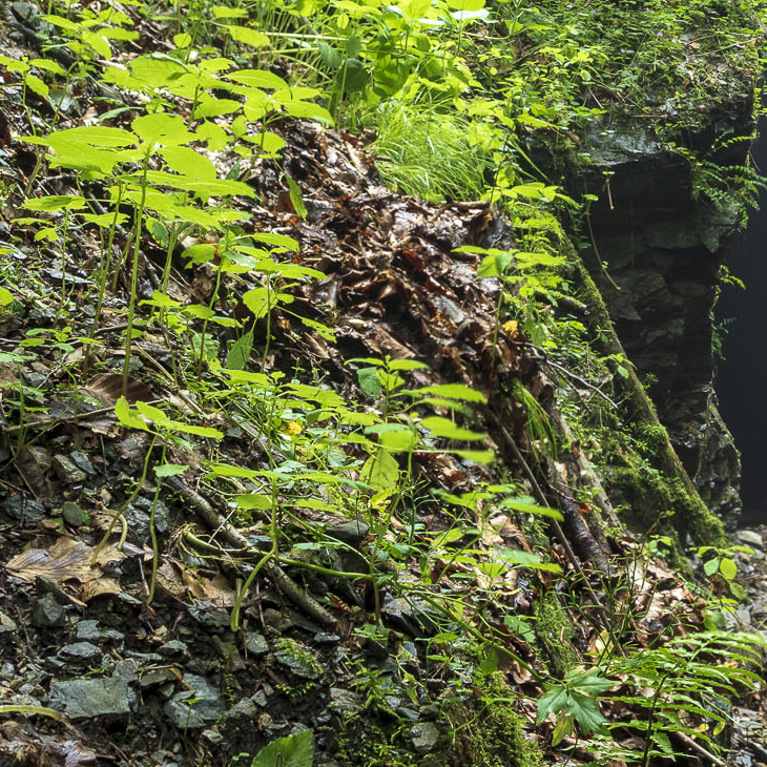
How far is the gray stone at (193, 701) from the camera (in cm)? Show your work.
Edges: (207, 680), (176, 726)
True span ≈ 8.4 cm
Apparent span = √((207 − 176)² + (726 − 680)²) = 55 px
Focal length ≈ 1100 px
Distance from the camera = focal length × true span ÷ apparent span = 1100 × 8.4 ÷ 55 = 168.0 cm
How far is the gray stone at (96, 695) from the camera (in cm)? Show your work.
Edges: (46, 699), (135, 697)
True span ≈ 12.9 cm
Apparent span = √((135 − 46)² + (699 − 697)²) = 89 px
Distance from the camera = focal length × true span ÷ apparent span = 1100 × 12.9 ÷ 89 = 159.4 cm
